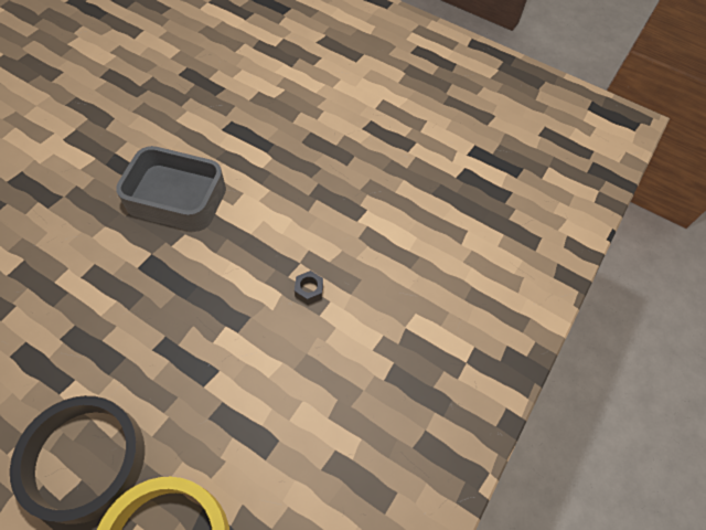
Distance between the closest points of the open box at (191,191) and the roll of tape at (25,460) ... 0.178 m
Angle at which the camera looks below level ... 61°
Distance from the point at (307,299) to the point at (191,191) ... 0.176 m
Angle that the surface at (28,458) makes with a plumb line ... 0°
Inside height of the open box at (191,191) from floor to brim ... 0.025 m
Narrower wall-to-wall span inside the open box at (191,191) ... 0.060 m
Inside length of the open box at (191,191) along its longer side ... 0.082 m
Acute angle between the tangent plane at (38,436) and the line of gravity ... 1°
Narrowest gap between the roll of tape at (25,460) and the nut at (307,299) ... 0.171 m
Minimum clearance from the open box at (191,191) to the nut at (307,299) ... 0.110 m
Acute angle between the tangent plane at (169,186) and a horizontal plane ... 0°
